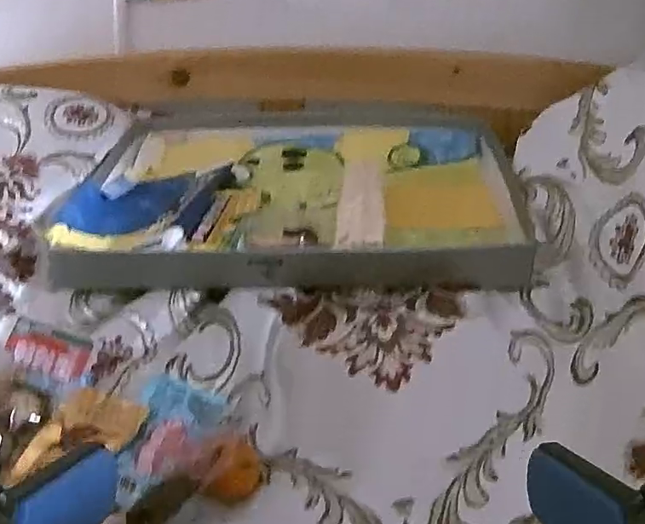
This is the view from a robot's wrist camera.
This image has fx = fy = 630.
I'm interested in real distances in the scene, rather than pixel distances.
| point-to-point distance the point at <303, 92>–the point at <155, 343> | 32.8 centimetres |
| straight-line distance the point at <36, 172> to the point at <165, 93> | 18.7 centimetres |
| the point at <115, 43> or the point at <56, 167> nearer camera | The point at <56, 167> |
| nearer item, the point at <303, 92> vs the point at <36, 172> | The point at <36, 172> |
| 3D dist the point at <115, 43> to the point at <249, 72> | 19.1 centimetres |
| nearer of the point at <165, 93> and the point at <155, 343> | The point at <155, 343> |
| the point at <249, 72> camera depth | 63.9 centimetres |
